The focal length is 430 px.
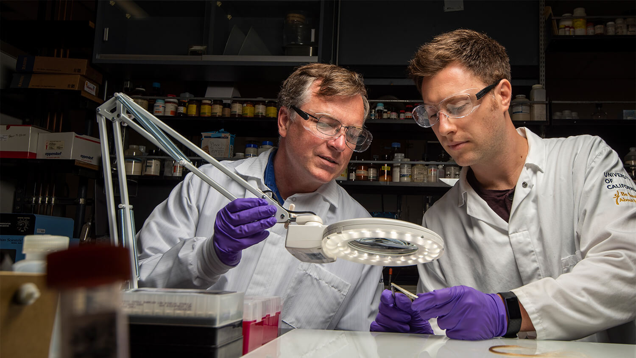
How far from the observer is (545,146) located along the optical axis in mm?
1473

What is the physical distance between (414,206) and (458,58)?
81.2 inches

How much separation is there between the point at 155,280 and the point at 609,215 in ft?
4.30

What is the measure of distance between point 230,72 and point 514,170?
7.46 ft

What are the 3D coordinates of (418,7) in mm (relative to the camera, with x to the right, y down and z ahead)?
(752, -1280, 3189)

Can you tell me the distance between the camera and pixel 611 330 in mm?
1260

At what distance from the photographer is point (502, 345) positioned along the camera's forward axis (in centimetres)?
87

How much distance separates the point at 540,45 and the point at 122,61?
118 inches

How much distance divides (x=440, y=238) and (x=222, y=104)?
263 centimetres

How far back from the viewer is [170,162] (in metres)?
3.07

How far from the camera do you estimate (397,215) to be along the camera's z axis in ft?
10.4

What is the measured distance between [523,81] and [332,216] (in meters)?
2.16

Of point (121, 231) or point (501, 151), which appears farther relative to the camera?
point (501, 151)

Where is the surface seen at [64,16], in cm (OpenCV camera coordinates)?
(-213, -136, 359)

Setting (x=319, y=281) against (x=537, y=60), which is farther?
(x=537, y=60)

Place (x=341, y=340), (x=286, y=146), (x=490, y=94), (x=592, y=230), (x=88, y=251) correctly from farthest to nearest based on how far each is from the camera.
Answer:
(x=286, y=146), (x=490, y=94), (x=592, y=230), (x=341, y=340), (x=88, y=251)

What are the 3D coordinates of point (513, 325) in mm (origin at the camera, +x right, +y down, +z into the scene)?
(470, 351, 1026)

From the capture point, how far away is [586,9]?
11.4ft

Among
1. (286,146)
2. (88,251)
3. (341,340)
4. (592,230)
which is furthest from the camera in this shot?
(286,146)

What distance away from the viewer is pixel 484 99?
138 cm

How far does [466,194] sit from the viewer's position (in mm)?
1518

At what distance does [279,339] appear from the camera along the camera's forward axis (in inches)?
34.8

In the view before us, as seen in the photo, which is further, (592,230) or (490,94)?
(490,94)
